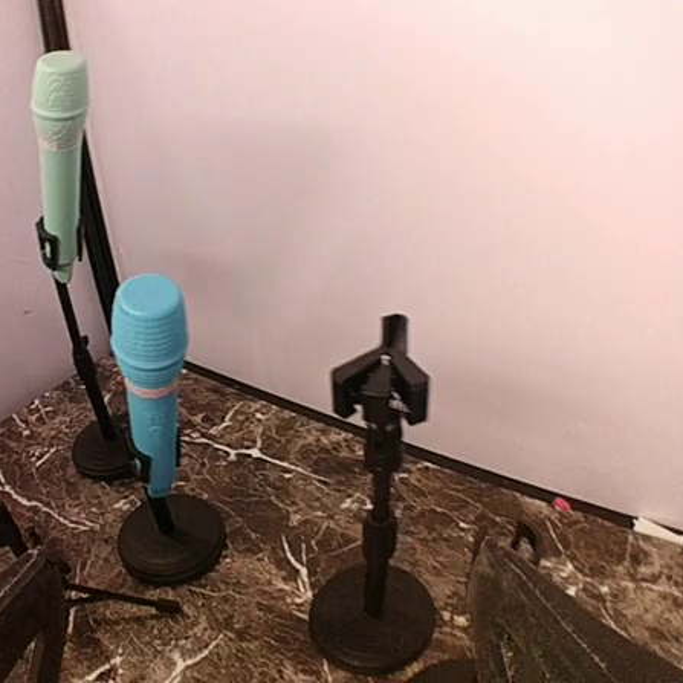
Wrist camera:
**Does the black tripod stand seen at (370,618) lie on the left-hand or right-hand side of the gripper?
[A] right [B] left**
A

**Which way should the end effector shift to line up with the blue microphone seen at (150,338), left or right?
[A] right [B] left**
B

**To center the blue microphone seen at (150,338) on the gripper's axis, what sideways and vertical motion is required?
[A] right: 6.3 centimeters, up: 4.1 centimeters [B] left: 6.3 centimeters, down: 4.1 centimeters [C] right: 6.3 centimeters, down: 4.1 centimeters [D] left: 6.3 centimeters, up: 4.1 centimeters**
B

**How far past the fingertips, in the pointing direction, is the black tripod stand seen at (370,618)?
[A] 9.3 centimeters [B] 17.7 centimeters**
B

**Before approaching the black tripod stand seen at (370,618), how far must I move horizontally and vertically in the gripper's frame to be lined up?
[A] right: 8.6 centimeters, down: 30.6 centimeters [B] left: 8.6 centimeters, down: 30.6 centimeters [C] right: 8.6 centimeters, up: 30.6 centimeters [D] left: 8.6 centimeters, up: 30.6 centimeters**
A

